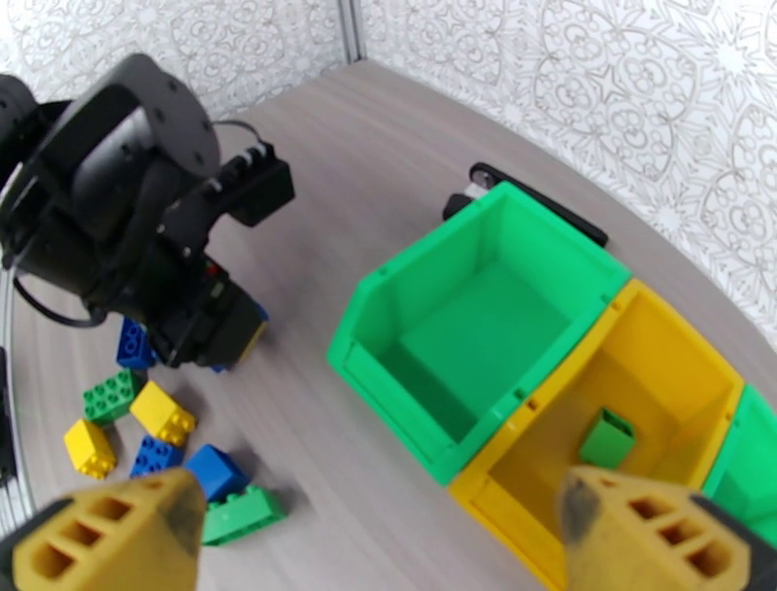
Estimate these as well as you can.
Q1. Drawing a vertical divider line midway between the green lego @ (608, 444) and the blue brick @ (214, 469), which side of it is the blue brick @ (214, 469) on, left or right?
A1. left

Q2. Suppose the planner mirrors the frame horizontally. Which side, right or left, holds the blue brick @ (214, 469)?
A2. right

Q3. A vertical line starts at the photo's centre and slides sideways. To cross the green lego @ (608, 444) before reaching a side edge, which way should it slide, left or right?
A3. right

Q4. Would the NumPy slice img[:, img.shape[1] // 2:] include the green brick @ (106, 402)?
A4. no

